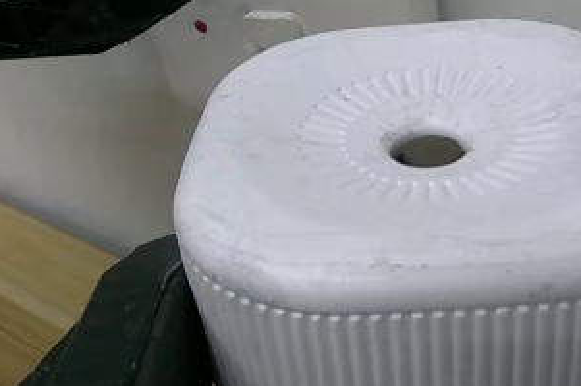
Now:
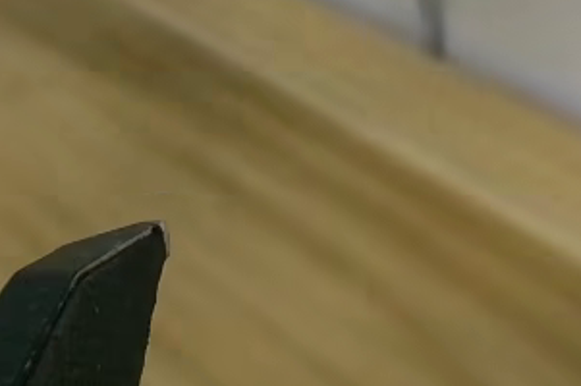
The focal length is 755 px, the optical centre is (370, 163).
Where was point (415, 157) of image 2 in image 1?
out of view
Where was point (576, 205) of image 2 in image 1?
out of view
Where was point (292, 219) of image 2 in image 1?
out of view
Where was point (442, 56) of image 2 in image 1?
hidden
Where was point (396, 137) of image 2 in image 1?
out of view
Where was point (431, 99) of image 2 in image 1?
out of view
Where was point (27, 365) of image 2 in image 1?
on the gripper
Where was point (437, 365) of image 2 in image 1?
out of view
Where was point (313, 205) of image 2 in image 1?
out of view
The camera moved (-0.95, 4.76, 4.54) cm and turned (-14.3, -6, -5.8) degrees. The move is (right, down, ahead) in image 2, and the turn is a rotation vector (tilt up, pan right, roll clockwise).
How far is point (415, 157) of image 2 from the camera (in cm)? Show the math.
In image 1: out of view, so can't triangulate
Depth ≈ 30.2 cm
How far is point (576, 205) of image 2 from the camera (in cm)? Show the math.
In image 1: out of view, so can't triangulate
Depth ≈ 28.3 cm
